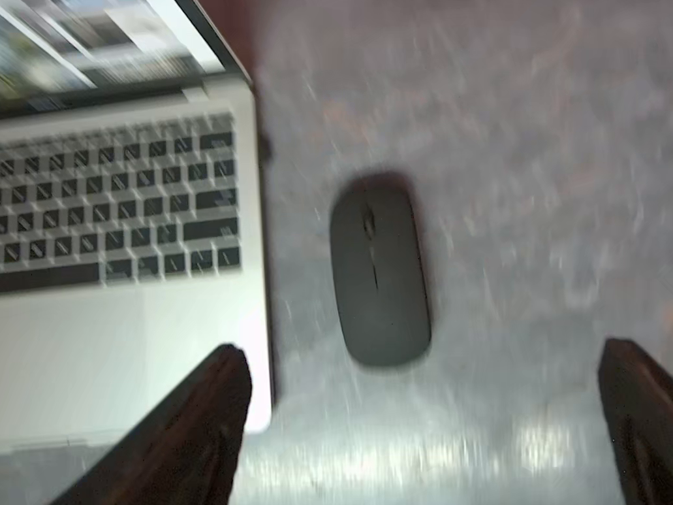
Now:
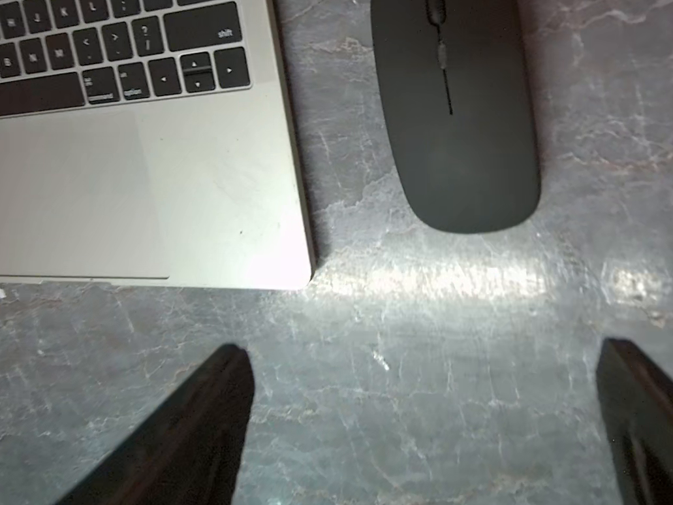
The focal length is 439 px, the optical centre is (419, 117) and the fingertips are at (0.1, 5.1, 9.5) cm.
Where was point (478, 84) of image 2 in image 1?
[392, 268]
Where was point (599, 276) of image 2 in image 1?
[472, 400]
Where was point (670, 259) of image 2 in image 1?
[512, 381]
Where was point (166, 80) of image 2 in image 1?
[176, 268]
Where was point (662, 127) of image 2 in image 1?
[499, 293]
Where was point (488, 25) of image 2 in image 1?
[399, 229]
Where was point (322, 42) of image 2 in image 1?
[293, 238]
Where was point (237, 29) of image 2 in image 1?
[236, 233]
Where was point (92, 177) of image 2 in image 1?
[93, 345]
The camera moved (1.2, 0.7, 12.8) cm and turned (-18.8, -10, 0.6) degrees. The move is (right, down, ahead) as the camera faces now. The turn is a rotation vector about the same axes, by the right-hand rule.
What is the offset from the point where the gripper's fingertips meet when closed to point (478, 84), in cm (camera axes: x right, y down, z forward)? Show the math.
In image 1: (392, 268)
Lens distortion: small, but non-square pixels can throw off triangulation
Depth ≈ 16.3 cm
Right of the camera = (x - centre x) × depth / focal length = (478 - 419) × 16.3 / 439 = 2.2 cm
Down from the camera = (y - centre y) × depth / focal length = (84 - 117) × 16.3 / 439 = -1.2 cm
From the fingertips = (right, down, depth) - fingertips = (2.2, -1.2, 16.3) - (0.1, 5.1, 9.5) = (2.1, -6.3, 6.8) cm
Between the fingers? no
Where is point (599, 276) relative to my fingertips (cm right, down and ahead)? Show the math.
In image 1: (472, 400)
Lens distortion: small
With the camera's turn undone = (472, 400) rotated by (18.8, 10, -0.6) degrees = (542, 231)
Parallax in x = 542 - 599 = -57 px
Pixels from centre = 542 - 419 = 123 px
Depth = (focal length × move right - pixels from centre × move ahead) / parallax = (439 × 1.2 - 123 × 12.8) / (-57) = (526.8 - 1574.4) / (-57) = -1047.6 / (-57) = 18.4 cm
Right of the camera ≈ 7.6 cm
Down from the camera ≈ 6.3 cm
From the fingertips = (right, down, depth) - fingertips = (7.6, 6.3, 18.4) - (0.1, 5.1, 9.5) = (7.5, 1.2, 8.9) cm
Between the fingers? no
